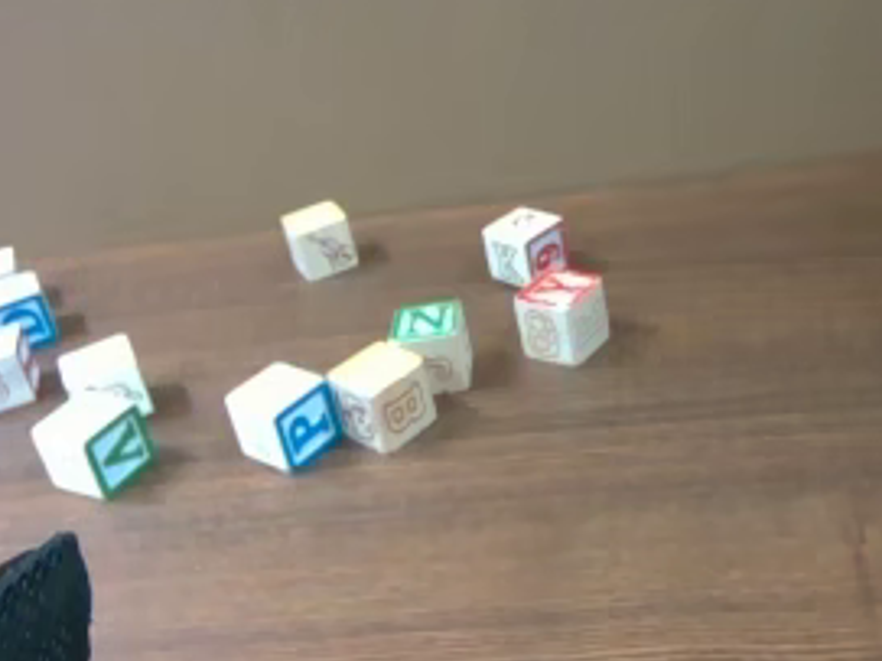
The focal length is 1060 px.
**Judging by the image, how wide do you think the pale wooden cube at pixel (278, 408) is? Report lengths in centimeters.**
4.3 cm

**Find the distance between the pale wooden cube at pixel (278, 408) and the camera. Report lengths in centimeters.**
41.8 cm

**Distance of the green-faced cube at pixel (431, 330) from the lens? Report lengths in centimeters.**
45.5 cm

